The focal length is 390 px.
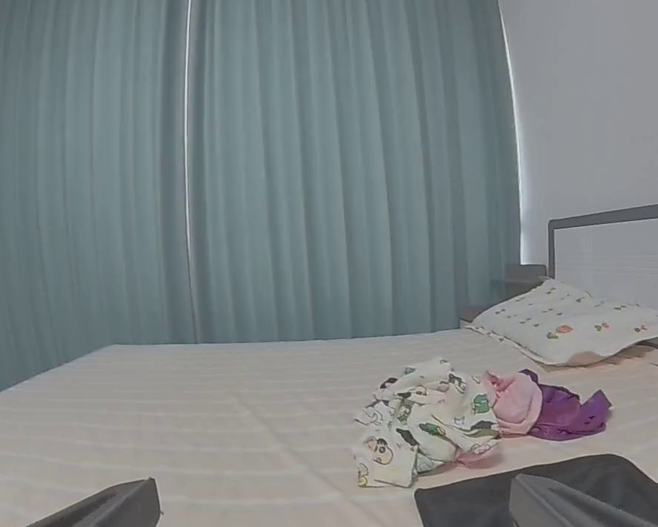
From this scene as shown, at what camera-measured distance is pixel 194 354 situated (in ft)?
4.328

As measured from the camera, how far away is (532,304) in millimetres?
1345

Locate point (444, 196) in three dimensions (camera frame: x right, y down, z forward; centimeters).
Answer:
(57.6, -34.2, 188.8)

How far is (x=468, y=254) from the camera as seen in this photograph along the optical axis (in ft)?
6.276

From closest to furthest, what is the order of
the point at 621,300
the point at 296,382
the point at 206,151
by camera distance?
the point at 296,382 → the point at 621,300 → the point at 206,151

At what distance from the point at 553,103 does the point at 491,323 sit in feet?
3.342

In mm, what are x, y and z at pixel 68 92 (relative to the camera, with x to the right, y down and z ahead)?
(-1426, -964, 1796)

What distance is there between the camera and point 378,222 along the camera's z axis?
1875mm

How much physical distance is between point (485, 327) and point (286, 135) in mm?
1265

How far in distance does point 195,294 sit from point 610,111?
192.1cm

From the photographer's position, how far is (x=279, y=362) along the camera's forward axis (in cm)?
118.3

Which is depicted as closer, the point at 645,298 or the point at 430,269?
the point at 645,298

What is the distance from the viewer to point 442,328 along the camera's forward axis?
1917mm

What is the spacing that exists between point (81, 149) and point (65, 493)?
6.214 ft

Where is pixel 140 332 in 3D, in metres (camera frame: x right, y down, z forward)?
(-0.969, 0.341, 1.835)

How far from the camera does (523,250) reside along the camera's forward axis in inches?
72.97

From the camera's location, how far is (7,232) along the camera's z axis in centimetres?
180.4

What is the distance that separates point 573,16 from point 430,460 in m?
1.717

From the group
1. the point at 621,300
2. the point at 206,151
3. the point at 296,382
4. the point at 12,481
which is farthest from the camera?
the point at 206,151

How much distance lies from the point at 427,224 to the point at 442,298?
0.381 meters

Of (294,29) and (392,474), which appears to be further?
(294,29)

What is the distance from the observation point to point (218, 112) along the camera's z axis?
1831 millimetres

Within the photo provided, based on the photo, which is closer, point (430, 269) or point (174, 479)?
point (174, 479)
